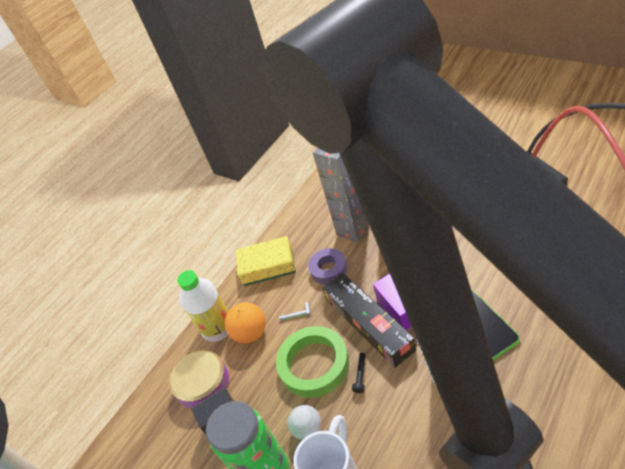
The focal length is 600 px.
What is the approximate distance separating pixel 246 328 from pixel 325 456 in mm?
234

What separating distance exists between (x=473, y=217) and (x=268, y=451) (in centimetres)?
50.4

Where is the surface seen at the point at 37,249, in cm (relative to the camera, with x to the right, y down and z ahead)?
(-107.3, 5.9, 238.5)

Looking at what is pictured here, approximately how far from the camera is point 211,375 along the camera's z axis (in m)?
0.885

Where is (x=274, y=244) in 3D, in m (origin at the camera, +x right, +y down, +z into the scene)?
(-0.065, 0.017, 1.038)

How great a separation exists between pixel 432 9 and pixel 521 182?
1154mm

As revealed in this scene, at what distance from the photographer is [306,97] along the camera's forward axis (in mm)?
365

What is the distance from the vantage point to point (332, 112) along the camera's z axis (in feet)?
1.156

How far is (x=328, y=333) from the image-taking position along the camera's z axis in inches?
35.45

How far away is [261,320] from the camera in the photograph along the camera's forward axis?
0.926 m

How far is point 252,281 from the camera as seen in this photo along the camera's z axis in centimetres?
102.6

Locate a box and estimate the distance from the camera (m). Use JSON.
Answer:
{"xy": [369, 320], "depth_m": 0.884}

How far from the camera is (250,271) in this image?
39.72 inches

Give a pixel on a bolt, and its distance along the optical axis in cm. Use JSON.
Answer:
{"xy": [360, 375], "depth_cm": 85.2}

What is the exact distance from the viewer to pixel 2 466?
20.77 inches

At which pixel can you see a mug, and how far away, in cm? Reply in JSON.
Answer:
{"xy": [325, 465], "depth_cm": 78.5}
